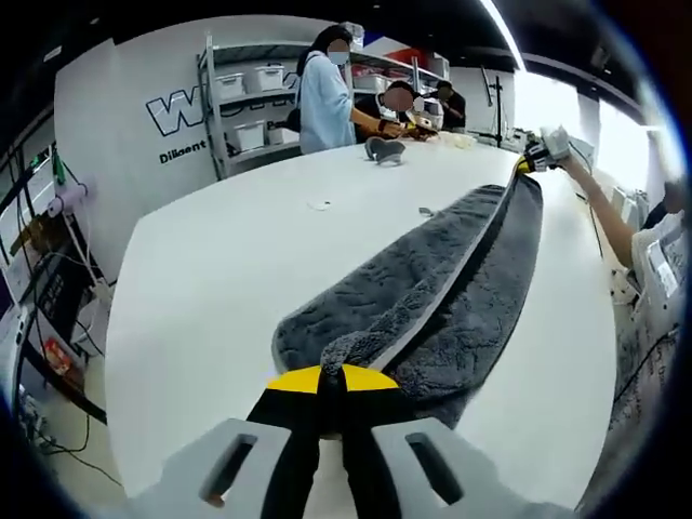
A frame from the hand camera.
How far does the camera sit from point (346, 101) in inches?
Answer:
roughly 38.8 inches
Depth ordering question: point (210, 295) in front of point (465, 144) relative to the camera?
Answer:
yes
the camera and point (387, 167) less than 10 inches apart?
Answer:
no
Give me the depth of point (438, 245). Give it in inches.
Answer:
roughly 11.8 inches
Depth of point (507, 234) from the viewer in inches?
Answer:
roughly 11.4 inches
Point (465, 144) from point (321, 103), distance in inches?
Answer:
roughly 34.4 inches
